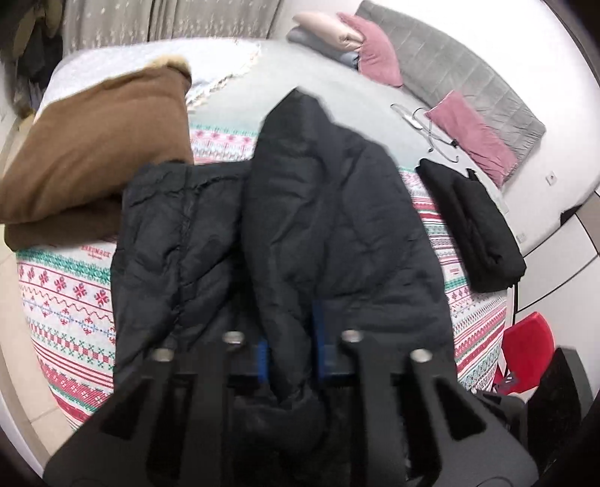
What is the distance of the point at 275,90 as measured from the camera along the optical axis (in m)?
0.551

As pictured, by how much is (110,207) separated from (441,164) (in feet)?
2.157

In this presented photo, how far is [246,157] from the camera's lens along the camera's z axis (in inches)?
12.87

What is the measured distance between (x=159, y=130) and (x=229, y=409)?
0.234 m

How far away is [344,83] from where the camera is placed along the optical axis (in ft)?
2.805

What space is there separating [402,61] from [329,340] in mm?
2110

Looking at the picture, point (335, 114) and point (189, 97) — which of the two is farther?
point (335, 114)

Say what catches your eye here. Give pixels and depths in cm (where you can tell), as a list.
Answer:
- headboard (469,75)
- brown folded garment (97,150)
- black padded jacket (285,224)
- bed (67,299)
- black folded garment (473,224): 35.9 cm

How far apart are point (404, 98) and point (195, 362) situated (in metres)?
1.703

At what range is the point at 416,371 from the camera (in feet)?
0.177

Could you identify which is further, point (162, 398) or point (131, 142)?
point (131, 142)

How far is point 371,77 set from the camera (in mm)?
1250

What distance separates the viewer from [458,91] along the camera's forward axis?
1129 millimetres

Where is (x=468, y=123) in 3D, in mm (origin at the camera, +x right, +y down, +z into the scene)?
(1164, -756, 1043)

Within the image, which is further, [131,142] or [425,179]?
[425,179]

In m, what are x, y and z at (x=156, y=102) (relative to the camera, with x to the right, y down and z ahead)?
(-0.176, -0.175, 0.223)

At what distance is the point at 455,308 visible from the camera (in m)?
0.299

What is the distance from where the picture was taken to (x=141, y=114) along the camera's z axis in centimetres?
18.8
